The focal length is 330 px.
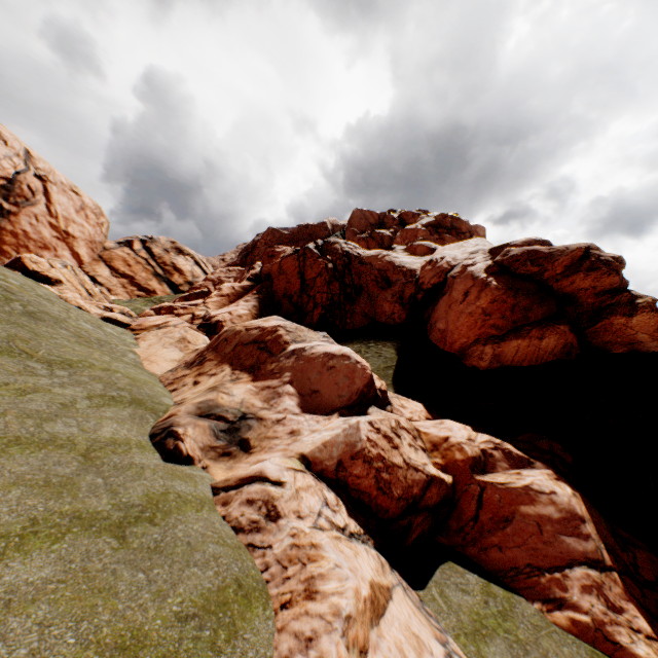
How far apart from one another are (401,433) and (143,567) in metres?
10.4

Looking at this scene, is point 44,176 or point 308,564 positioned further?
point 44,176

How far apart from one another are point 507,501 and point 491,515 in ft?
2.89

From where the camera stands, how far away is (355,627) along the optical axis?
6.54 m

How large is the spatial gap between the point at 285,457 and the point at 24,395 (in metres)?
8.67

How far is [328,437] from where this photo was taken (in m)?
12.2

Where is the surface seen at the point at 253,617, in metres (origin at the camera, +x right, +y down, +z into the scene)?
(-1.52, 5.81, 6.63)

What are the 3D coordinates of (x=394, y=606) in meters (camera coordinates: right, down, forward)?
(1.64, 6.95, 8.25)

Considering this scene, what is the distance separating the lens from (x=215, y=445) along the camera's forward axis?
40.9 feet

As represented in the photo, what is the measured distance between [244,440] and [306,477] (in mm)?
3383

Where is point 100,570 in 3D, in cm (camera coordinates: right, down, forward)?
(-446, 470, 641)

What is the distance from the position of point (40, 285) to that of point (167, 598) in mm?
30773

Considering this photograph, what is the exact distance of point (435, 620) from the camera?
981 centimetres

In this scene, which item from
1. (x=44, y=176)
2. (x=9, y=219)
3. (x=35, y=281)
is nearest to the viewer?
(x=35, y=281)

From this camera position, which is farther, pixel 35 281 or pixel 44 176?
pixel 44 176

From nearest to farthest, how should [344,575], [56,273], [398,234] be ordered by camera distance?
[344,575] → [56,273] → [398,234]

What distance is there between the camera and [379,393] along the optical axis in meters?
17.0

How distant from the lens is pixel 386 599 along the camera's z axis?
8.05m

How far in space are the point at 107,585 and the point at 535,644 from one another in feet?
39.8

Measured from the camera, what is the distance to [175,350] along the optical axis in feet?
76.4

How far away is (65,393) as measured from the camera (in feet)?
38.7

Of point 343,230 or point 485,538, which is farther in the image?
point 343,230

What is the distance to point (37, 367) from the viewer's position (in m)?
12.6
